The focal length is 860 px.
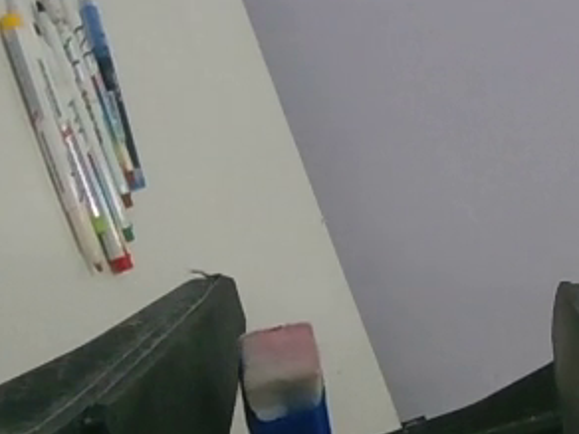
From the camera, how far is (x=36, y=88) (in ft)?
1.441

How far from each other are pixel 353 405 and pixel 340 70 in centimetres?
29.8

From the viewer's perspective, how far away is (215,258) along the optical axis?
56.8cm

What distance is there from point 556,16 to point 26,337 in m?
0.531

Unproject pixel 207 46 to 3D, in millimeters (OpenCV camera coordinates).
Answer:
(-60, -129, 665)

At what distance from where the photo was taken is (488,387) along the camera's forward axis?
2.593ft

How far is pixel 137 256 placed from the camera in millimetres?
484

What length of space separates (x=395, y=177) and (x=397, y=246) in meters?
0.065

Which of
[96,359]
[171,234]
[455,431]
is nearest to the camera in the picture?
[96,359]

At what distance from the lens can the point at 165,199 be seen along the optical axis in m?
0.534

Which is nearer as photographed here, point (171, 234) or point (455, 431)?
point (455, 431)

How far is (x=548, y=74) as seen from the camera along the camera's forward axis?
2.402 ft

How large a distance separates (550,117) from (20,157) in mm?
477

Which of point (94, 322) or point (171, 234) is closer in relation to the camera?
point (94, 322)

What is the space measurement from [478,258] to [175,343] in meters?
0.686

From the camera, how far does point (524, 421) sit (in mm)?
174

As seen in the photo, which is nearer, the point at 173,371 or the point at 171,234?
the point at 173,371

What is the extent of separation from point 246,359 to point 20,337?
0.908 feet

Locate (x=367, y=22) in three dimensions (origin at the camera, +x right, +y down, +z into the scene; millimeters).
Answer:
(72, -175, 771)

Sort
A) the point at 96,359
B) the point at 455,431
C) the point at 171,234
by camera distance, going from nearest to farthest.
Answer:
the point at 96,359 → the point at 455,431 → the point at 171,234

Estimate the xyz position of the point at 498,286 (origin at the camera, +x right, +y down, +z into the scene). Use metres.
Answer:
(0.193, 0.064, 0.773)

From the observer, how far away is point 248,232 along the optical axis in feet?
2.064

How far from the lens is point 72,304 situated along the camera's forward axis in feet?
1.383
